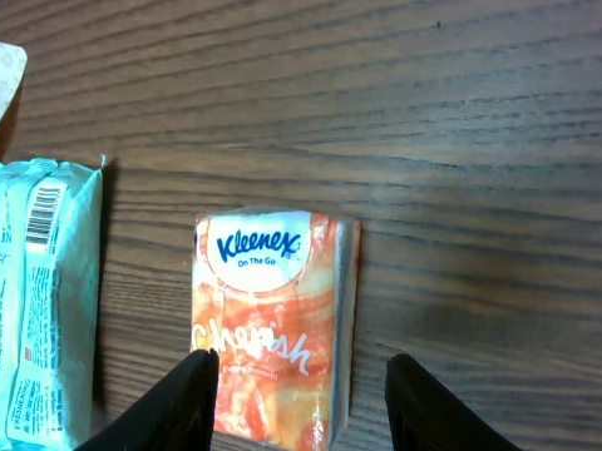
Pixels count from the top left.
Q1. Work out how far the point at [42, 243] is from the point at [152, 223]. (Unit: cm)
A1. about 4.4 centimetres

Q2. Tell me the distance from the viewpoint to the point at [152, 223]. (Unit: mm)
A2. about 173 millimetres

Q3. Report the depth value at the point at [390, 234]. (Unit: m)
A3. about 0.140 metres

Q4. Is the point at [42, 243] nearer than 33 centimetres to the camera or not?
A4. yes

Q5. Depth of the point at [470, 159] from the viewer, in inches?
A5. about 5.2 inches

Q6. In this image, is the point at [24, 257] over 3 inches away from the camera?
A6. yes

